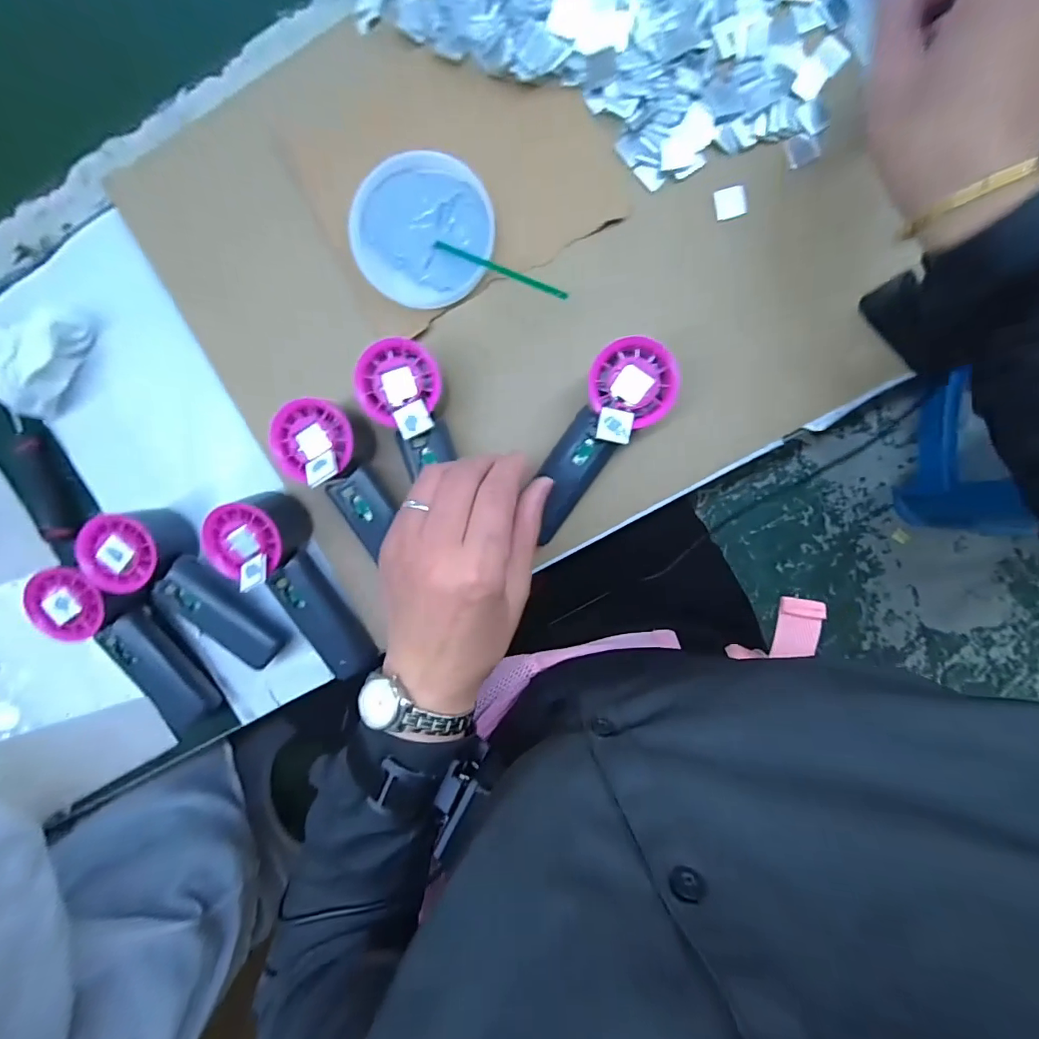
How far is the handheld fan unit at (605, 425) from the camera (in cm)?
33.4
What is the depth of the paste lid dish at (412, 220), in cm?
35.8
